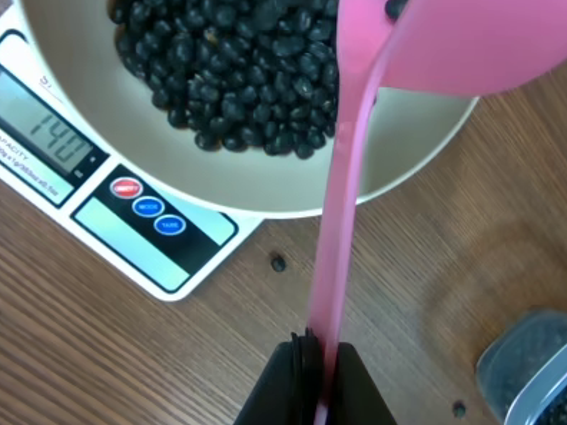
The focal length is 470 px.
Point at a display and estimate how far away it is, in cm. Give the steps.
Location: (43, 130)
Edge pixels: (21, 139), (46, 109)
Span in the image = sqrt((46 - 21)^2 + (139 - 109)^2) = 39 px
Physical span: about 1.9 cm
Depth = focal length * physical span / span in the image = 470 * 1.9 / 39 = 22.9 cm
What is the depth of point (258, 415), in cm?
6.3
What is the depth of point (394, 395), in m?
0.323
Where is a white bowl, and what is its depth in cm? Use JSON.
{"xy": [246, 182], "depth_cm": 18.8}
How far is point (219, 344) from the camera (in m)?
0.285
